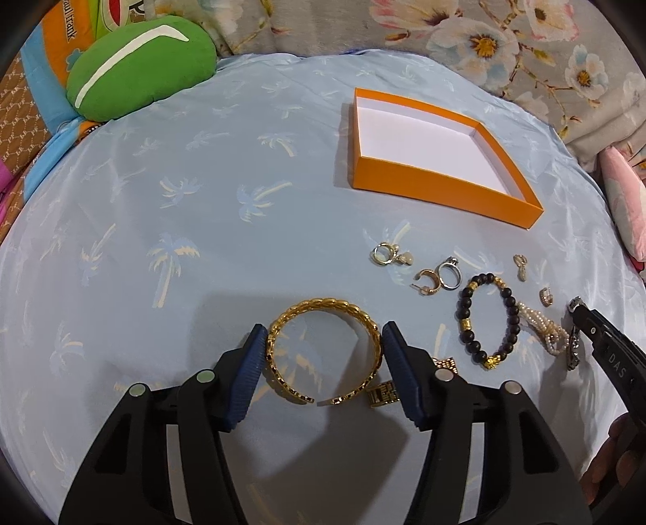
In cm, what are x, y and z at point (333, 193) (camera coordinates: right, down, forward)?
(0.9, -5.5, 19.6)

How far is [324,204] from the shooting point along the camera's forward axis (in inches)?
7.39

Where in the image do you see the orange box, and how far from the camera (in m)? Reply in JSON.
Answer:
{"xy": [440, 194], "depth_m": 0.192}

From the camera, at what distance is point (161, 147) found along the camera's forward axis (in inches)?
8.93

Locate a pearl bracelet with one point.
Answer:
(541,327)

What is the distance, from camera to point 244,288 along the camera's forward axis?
143 millimetres

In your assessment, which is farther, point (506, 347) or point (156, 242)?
point (156, 242)

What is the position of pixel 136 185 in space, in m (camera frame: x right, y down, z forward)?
(-0.187, -0.077, 0.188)

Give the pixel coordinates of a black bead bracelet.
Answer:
(468, 323)

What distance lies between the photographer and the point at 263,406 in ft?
0.353

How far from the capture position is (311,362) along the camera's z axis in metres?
0.123

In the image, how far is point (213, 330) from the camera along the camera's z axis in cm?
12.6

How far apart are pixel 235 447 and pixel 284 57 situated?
0.621 metres

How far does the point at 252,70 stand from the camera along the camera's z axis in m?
0.351

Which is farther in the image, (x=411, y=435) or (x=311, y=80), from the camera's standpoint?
(x=311, y=80)

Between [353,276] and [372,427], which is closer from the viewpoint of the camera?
[372,427]

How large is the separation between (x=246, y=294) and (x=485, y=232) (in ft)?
0.675

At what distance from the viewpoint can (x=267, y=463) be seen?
9.0cm

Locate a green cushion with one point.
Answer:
(137, 73)

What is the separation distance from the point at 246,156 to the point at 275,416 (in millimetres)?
219

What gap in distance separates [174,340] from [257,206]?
0.368ft

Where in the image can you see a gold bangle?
[323,305]
